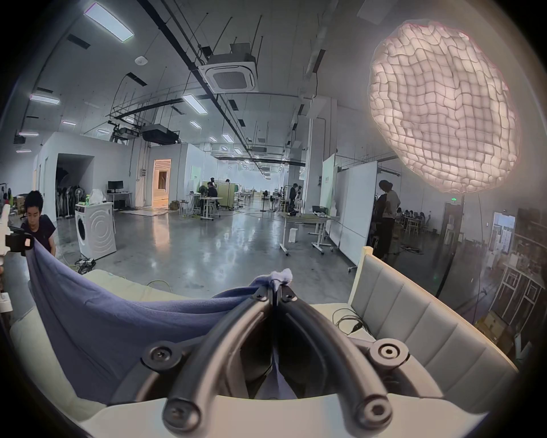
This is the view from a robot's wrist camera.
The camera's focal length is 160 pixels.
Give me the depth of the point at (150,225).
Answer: ~3.85 m
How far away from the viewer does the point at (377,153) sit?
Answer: ~5.92 m
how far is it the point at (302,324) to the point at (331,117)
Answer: ~6.93 m
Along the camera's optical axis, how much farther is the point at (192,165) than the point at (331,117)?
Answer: ~1.30 m
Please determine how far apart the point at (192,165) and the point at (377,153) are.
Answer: ~8.37 m
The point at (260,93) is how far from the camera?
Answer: ~5.01 m
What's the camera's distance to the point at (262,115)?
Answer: ~6.28 m
